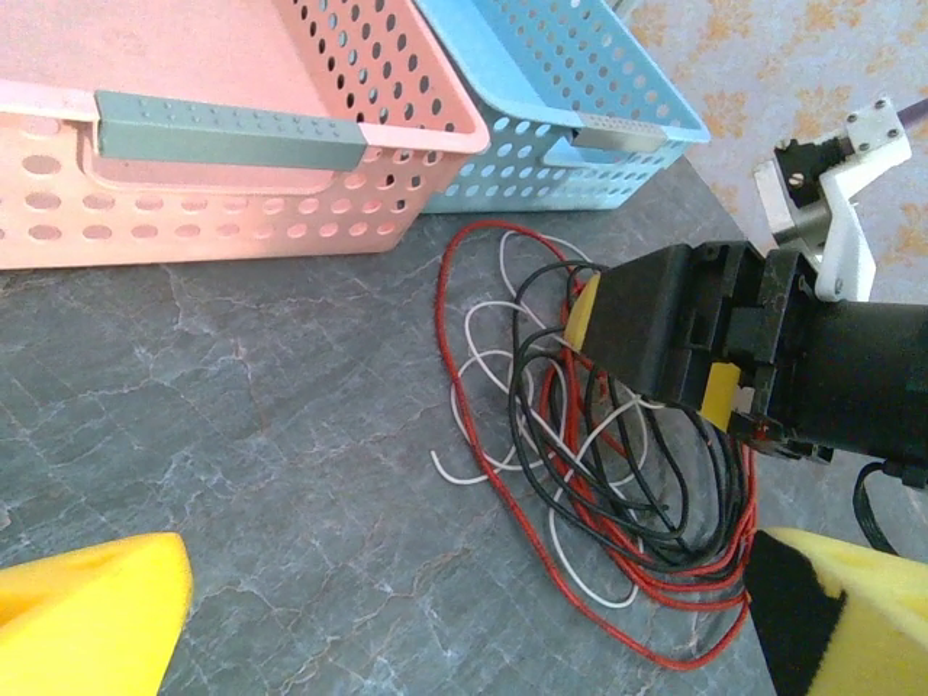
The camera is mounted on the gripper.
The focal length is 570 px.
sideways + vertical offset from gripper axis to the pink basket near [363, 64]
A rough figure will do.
5 cm left; 8 cm up.
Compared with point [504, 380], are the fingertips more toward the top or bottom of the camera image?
Bottom.
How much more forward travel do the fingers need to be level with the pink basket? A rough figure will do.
~26 cm.
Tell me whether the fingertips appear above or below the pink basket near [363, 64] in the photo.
Below.
